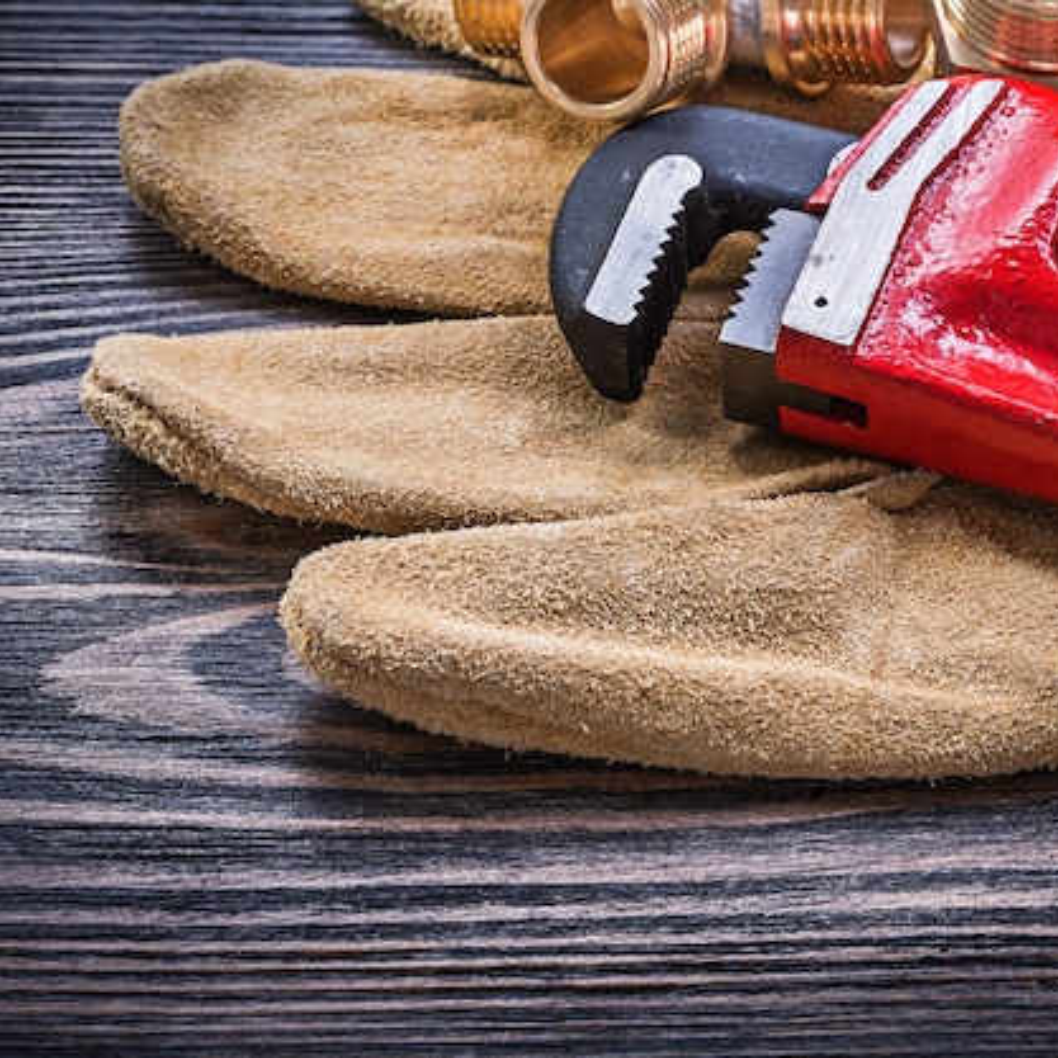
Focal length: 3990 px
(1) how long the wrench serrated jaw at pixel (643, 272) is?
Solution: Estimated 0.026 meters.
